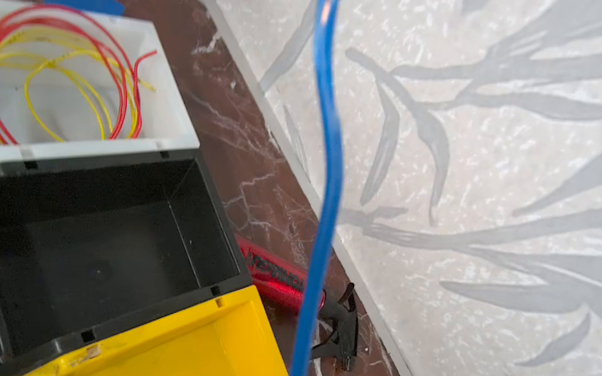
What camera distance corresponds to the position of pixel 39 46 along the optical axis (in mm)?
325

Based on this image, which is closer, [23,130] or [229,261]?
[229,261]

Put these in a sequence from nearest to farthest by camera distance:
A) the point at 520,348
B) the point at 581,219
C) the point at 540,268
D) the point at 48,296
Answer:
1. the point at 48,296
2. the point at 581,219
3. the point at 540,268
4. the point at 520,348

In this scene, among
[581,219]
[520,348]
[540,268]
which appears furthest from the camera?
[520,348]

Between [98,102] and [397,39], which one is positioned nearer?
[98,102]

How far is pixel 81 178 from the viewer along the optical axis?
0.28 m

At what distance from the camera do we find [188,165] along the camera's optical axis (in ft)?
1.09

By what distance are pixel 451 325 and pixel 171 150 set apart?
366 mm

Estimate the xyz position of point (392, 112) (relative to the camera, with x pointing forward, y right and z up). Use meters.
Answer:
(0.441, 0.105, 0.077)

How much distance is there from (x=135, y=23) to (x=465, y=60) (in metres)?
0.30

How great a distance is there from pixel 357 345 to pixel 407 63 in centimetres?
29.3

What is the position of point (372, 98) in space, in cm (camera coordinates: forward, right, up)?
(45.6, 8.3, 9.4)

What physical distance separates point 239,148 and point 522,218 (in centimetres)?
31.9

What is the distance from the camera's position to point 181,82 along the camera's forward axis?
1.529ft

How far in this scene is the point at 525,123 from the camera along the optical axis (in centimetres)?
35.2

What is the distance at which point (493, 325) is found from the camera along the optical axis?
0.41 meters

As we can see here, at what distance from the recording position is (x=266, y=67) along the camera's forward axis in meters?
0.56

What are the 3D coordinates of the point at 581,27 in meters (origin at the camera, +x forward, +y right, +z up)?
(0.314, 0.224, 0.117)

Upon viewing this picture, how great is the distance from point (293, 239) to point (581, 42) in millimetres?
320

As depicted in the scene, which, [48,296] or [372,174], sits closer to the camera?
[48,296]

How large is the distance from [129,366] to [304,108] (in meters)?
0.36

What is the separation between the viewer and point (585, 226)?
332mm

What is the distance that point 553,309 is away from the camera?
361mm
